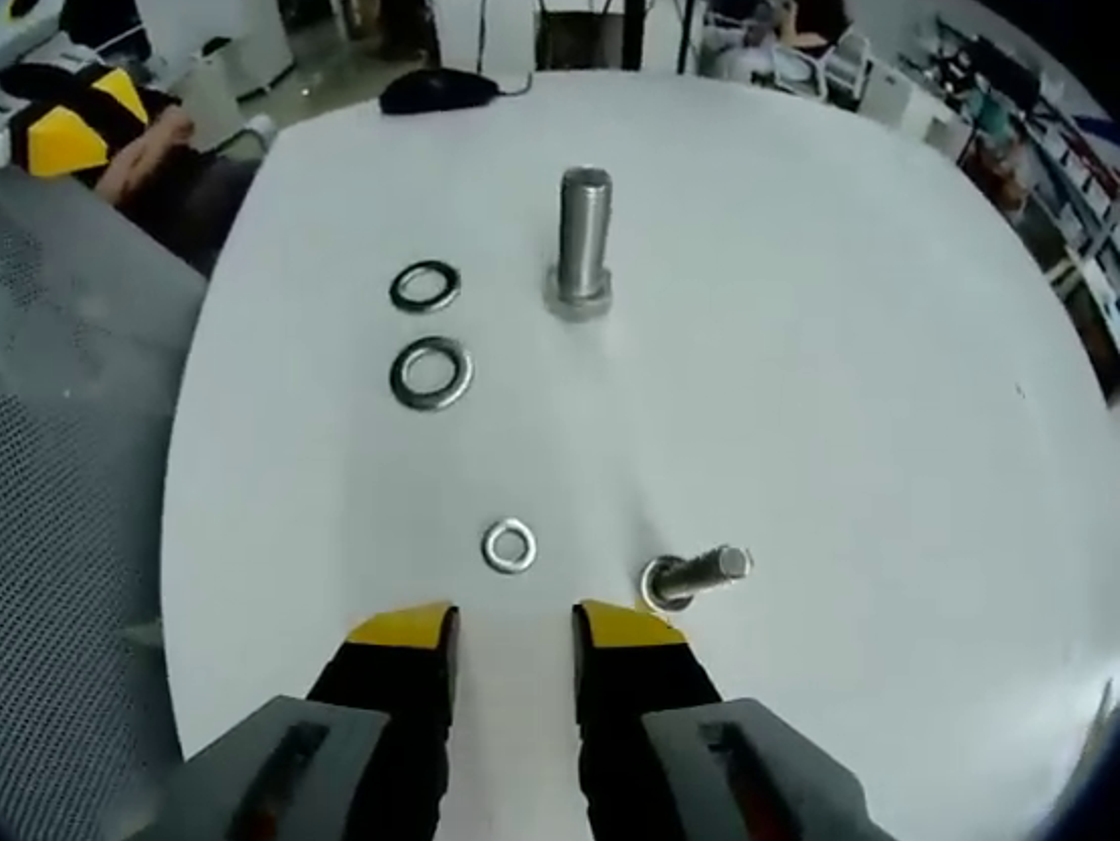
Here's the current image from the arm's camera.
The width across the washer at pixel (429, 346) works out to 35 millimeters.
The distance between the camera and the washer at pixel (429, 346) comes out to 185 millimeters.
